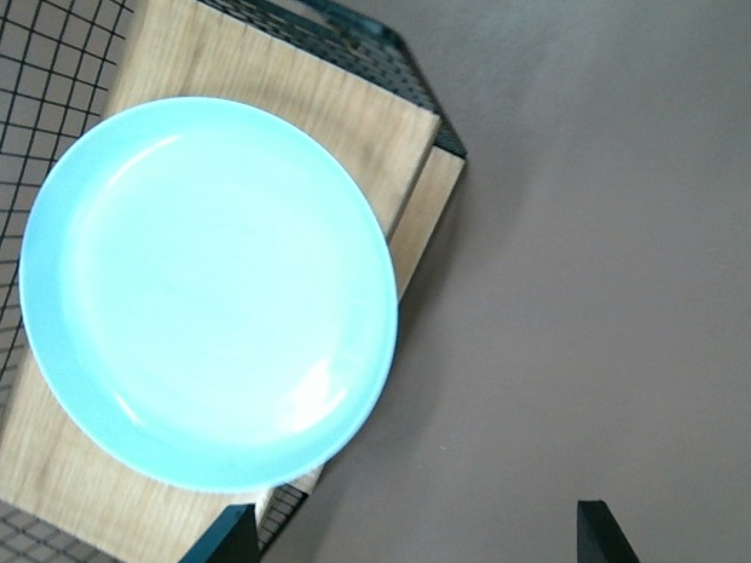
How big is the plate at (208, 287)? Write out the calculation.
True size ≈ 17.9 cm
Edge pixels: (208, 99), (208, 491)
Size in pixels = 491 − 99 = 392 px
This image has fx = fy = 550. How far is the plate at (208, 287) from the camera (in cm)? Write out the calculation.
Distance = focal length × true size ÷ size in pixels = 550 × 17.9 ÷ 392 = 25.1 cm
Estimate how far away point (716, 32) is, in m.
0.375
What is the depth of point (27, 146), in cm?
43.4
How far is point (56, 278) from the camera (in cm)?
26.5
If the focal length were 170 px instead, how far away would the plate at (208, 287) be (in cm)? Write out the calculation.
Distance = focal length × true size ÷ size in pixels = 170 × 17.9 ÷ 392 = 7.8 cm
